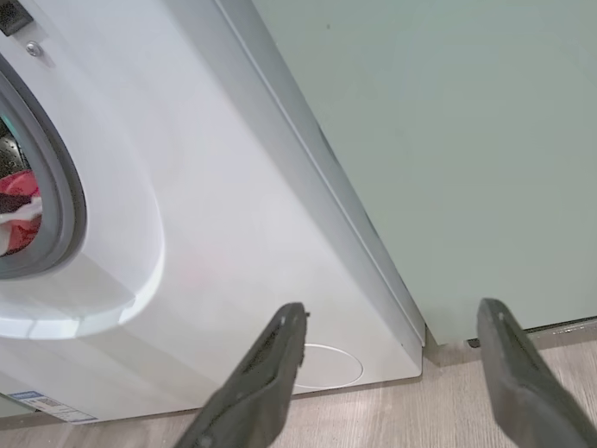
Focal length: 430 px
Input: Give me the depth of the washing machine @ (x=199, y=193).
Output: Depth: 32.2 cm.
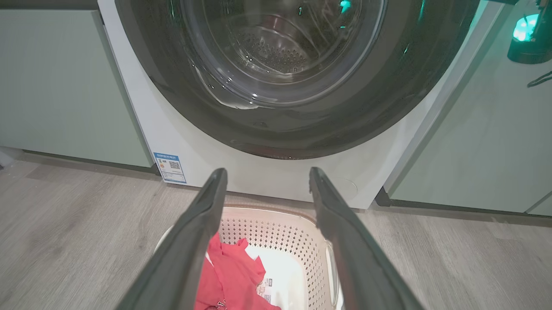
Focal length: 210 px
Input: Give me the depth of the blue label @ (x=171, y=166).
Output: Depth: 57.8 cm.
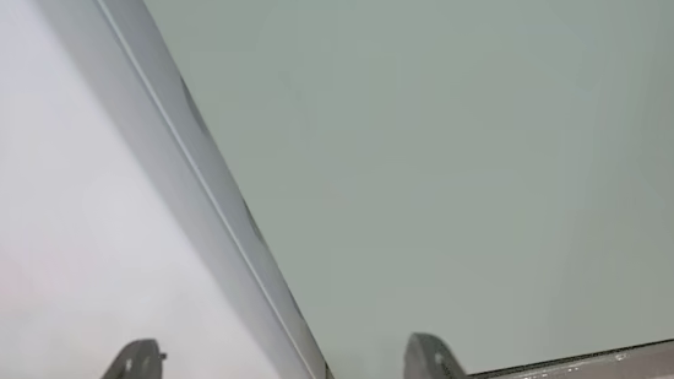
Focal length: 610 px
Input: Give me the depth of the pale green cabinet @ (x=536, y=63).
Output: Depth: 27.8 cm.
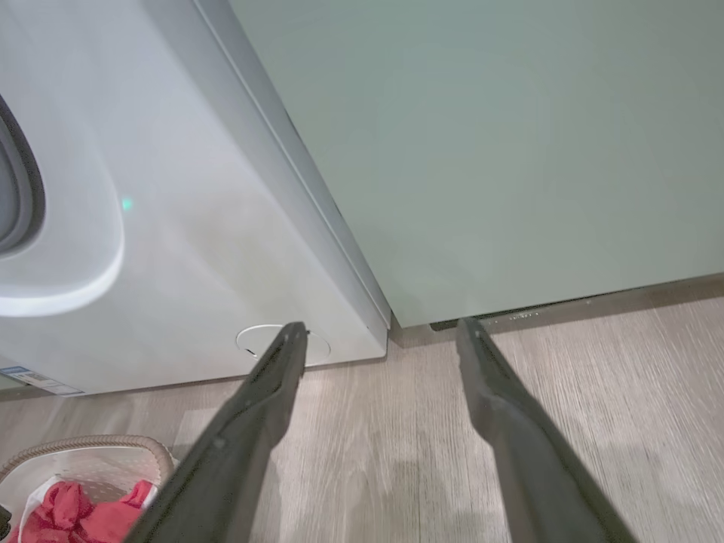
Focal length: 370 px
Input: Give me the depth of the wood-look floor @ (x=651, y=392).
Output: Depth: 36.4 cm.
